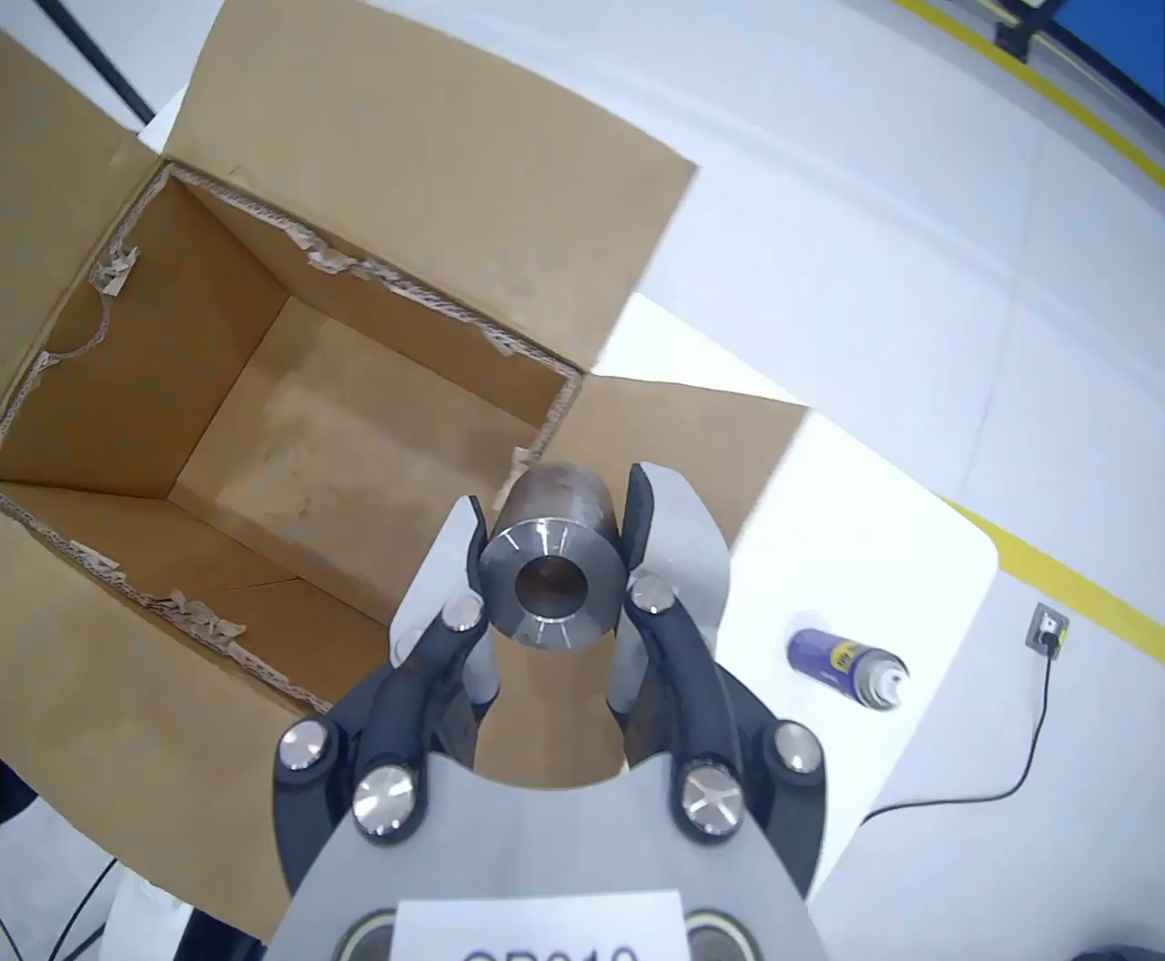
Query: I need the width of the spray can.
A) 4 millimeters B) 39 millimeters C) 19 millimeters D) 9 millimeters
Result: B
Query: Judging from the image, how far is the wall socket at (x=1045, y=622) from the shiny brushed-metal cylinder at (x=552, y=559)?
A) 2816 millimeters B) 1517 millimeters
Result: B
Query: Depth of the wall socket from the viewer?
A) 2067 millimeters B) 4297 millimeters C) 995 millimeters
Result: C
